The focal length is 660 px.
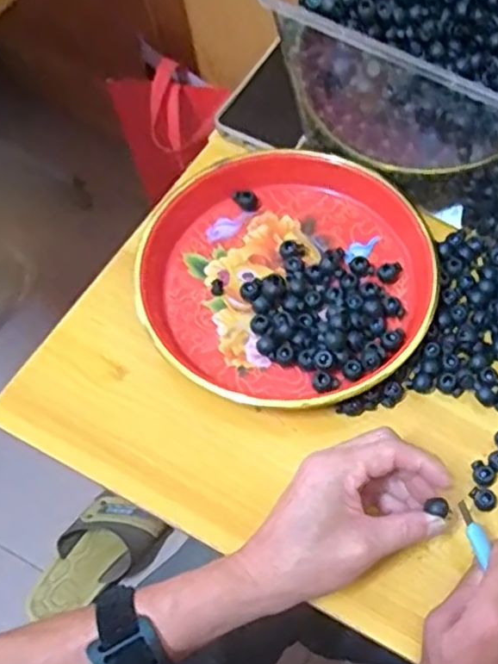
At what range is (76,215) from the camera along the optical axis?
1.22 m

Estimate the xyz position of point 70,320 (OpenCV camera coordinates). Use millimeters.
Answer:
(-127, -3, 527)

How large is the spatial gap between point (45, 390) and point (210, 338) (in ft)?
0.40

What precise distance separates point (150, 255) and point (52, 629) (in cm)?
27.8

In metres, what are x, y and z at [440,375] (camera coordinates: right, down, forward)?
(0.139, 0.031, 0.468)

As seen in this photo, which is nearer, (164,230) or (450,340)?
(450,340)

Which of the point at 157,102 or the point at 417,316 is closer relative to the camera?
the point at 417,316

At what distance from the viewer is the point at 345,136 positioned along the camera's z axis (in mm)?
520

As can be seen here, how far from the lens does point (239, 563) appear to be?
0.38m

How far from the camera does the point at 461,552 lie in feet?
1.36

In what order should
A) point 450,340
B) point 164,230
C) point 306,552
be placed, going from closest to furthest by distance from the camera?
point 306,552
point 450,340
point 164,230

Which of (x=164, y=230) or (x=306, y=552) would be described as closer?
(x=306, y=552)

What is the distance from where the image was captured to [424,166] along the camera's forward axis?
0.51m

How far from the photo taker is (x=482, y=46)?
1.757 ft

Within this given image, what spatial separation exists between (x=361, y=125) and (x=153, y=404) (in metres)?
0.25

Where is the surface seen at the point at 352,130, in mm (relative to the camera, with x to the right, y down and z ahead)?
(79, -142, 514)

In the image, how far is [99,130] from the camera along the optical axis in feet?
3.81

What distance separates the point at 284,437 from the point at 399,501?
0.336ft

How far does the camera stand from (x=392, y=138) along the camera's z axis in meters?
0.50

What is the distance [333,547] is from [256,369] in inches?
6.59

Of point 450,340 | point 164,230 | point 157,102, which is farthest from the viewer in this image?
point 157,102

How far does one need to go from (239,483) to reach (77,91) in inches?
32.15

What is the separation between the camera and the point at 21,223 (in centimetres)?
118.8
